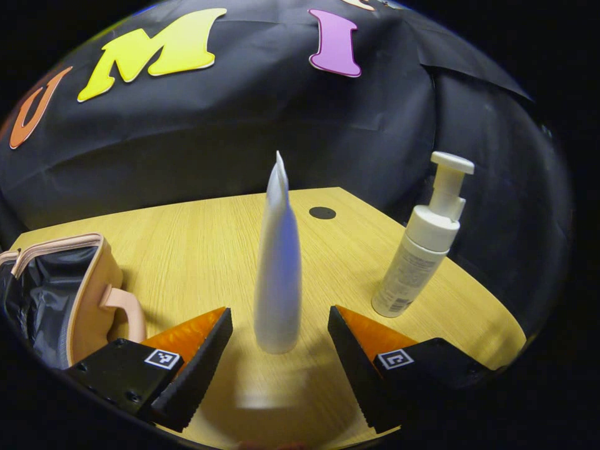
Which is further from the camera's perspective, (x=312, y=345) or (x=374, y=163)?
(x=374, y=163)

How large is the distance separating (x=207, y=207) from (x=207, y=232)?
99 millimetres

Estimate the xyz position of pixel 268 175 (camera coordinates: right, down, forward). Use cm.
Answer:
(-7.2, -13.0, 43.9)

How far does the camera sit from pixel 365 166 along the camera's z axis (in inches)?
20.85

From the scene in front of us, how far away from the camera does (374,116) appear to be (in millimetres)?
448

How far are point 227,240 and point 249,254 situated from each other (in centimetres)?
4.9

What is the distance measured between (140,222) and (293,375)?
0.391 meters

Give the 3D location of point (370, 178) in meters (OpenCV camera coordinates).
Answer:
(0.214, -0.159, 0.559)

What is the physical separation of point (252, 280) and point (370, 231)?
218mm

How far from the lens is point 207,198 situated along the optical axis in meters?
0.410

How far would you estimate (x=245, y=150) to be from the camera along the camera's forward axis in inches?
15.08

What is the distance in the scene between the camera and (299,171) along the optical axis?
46.8cm

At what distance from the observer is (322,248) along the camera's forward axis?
0.915ft

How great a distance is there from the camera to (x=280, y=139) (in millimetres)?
401

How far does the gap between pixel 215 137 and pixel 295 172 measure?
211mm

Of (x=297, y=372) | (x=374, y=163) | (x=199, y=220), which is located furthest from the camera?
(x=374, y=163)

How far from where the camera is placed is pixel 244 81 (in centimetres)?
28.8

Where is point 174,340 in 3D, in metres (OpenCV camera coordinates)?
(-0.069, 0.074, 0.076)

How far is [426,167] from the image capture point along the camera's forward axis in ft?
1.965

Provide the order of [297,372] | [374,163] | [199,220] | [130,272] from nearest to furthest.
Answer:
[297,372] → [130,272] → [199,220] → [374,163]

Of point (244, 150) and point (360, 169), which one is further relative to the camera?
point (360, 169)

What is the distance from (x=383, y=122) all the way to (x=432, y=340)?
592mm

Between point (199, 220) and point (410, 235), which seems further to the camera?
point (199, 220)
